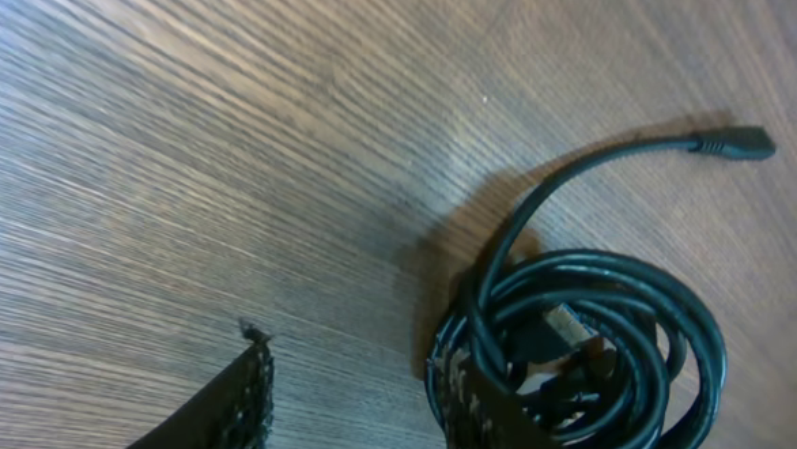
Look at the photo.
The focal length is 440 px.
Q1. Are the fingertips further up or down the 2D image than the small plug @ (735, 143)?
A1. The fingertips are further down in the 2D image.

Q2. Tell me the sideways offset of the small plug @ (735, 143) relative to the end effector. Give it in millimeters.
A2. It's 168 millimeters to the right.

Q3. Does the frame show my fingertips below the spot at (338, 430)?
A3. No.

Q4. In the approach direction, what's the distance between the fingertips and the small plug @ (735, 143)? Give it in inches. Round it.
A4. The small plug @ (735, 143): 5 inches.

